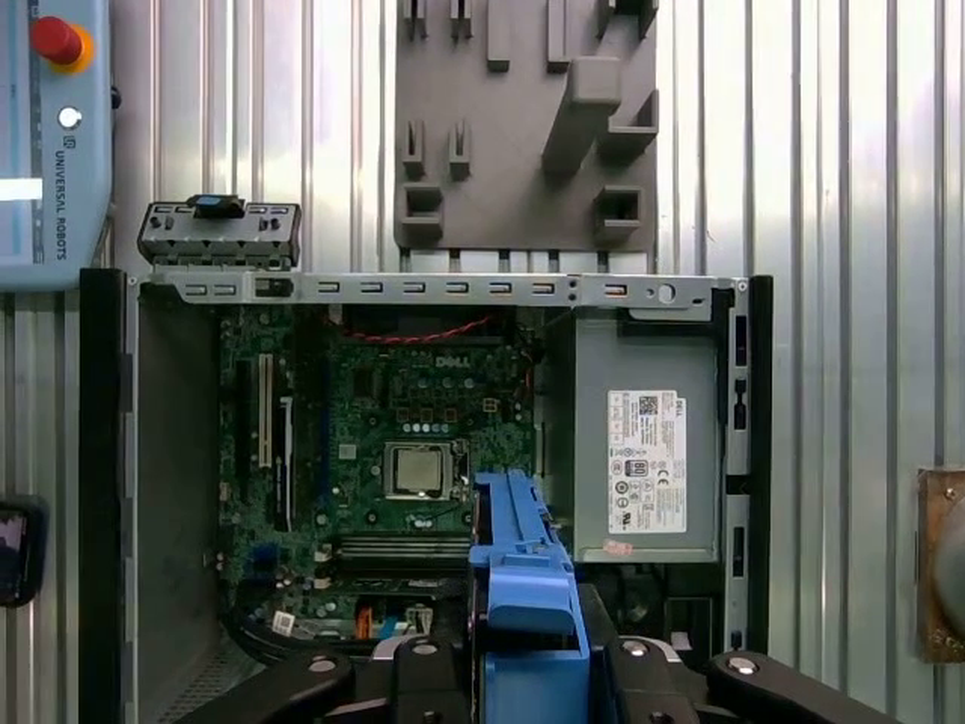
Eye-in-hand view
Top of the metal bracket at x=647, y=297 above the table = 17.6 cm
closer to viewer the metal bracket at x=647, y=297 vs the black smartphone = The metal bracket
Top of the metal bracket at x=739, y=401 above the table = 17.0 cm
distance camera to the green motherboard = 45.8 cm
